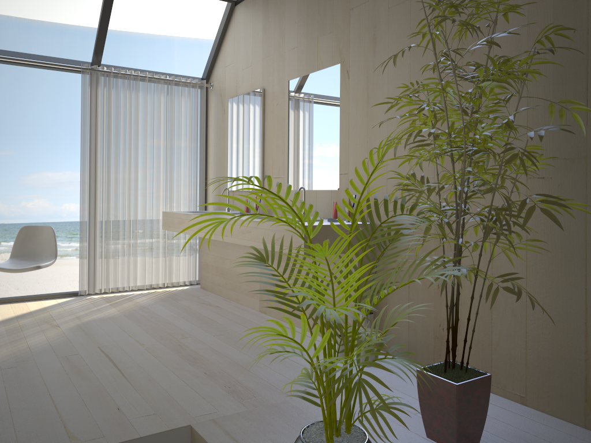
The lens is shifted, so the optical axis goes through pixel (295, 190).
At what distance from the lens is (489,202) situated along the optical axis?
97.9 inches

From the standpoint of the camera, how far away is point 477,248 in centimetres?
194

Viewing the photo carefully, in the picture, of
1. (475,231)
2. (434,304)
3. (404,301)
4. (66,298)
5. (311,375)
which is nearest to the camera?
(311,375)

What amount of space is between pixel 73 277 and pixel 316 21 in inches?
494

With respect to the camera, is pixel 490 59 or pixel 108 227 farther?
pixel 108 227

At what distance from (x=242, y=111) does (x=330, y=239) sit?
2041 mm

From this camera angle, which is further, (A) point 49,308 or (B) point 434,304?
(A) point 49,308

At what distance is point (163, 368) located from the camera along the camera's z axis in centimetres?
276

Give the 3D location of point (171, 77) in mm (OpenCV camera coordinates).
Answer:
(-1229, -1120, 5049)

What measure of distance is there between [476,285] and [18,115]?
1382 cm

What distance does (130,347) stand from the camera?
3136 mm

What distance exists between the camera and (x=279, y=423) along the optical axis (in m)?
2.11

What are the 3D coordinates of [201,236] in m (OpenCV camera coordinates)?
(-0.76, 0.36, 4.10)

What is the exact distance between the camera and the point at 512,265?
238cm

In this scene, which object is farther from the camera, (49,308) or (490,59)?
(49,308)

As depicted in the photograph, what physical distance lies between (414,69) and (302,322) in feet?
6.35

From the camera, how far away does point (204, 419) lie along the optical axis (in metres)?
2.15

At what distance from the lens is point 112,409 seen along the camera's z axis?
224 centimetres

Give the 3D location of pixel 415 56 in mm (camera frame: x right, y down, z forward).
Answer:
(681, -766, 2905)

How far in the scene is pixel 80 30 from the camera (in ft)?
46.2

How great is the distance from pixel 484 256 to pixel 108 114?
362 cm

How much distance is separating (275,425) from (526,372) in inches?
45.6

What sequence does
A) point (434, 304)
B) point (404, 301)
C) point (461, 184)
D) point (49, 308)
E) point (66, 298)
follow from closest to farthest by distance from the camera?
1. point (461, 184)
2. point (434, 304)
3. point (404, 301)
4. point (49, 308)
5. point (66, 298)
